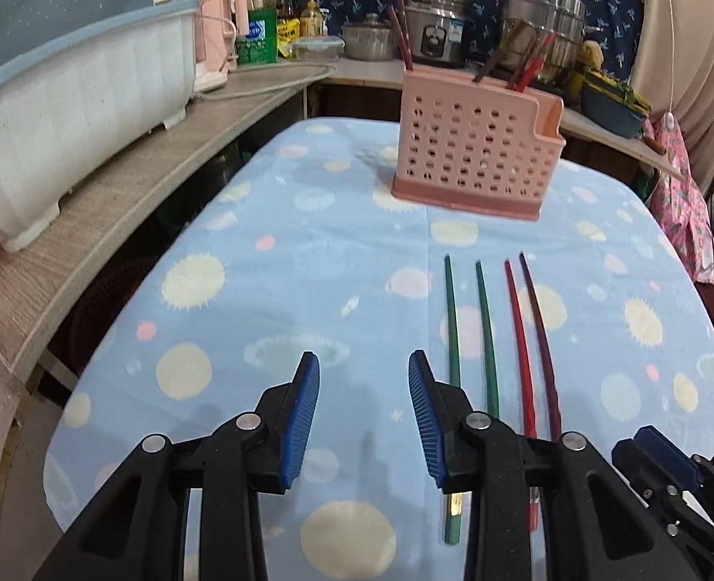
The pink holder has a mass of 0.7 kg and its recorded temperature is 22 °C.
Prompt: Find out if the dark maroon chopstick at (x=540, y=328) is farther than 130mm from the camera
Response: Yes

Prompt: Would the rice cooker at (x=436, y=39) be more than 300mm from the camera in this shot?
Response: Yes

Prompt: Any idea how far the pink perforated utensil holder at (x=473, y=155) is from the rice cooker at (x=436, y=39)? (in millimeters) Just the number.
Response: 757

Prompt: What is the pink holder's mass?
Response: The pink holder's mass is 0.7 kg.

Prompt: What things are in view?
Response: Chopsticks, pink holder, tablecloth, grippers, pots, counter, white tub

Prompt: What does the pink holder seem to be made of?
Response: It seems to be made of plastic.

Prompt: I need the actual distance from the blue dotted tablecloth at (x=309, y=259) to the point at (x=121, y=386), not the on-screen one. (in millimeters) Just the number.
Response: 198

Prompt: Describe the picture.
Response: Black gripper jaws with blue pads reach over a table with a light blue patterned cloth, where colored sticks lie near a pink holder, with kitchen items on the counter behind.

